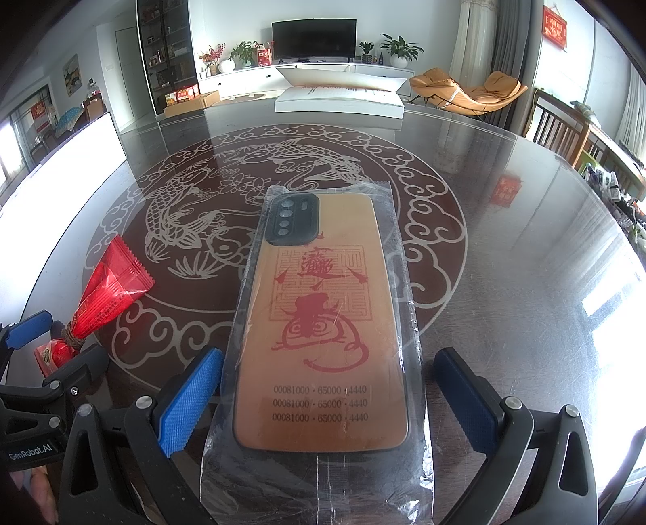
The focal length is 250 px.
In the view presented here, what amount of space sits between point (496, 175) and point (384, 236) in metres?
0.223

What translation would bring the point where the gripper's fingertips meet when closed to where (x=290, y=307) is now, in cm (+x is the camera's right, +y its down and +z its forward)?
(-1.6, -2.4, -3.0)

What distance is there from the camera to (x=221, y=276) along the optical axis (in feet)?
0.464

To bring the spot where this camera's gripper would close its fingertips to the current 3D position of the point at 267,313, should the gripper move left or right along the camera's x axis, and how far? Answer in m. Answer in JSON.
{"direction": "left", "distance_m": 0.025}

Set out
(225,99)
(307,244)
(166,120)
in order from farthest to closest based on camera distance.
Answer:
(225,99), (166,120), (307,244)

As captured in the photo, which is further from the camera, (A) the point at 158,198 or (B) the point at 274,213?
(A) the point at 158,198

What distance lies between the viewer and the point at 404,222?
0.557 feet

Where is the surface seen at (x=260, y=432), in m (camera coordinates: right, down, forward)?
(-0.023, 0.053, 0.071)

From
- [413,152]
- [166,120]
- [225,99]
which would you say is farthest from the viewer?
[225,99]

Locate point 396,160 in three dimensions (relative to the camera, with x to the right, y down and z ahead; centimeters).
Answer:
(7.1, -11.7, 22.6)

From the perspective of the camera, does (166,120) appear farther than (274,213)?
Yes

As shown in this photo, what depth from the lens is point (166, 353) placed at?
0.111 m

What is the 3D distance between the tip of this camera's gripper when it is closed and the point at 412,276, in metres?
0.063

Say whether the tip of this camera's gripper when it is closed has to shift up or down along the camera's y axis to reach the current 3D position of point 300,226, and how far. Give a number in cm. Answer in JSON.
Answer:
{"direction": "up", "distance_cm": 6.2}

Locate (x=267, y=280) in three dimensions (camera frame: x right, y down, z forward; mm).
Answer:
(-26, 2, 107)

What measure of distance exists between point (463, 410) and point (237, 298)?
0.124 metres

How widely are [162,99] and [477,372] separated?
3.720 m

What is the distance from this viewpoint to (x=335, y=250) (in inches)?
4.55

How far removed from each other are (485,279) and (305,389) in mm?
132

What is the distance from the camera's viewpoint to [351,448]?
68 millimetres

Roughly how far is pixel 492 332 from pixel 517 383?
35 millimetres

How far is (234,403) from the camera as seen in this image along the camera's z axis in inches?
3.02

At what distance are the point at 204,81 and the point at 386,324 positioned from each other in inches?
129.68

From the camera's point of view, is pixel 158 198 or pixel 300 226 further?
pixel 158 198

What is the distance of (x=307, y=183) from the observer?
7.80 inches

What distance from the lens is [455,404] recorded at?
0.082m

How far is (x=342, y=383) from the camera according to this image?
0.082m
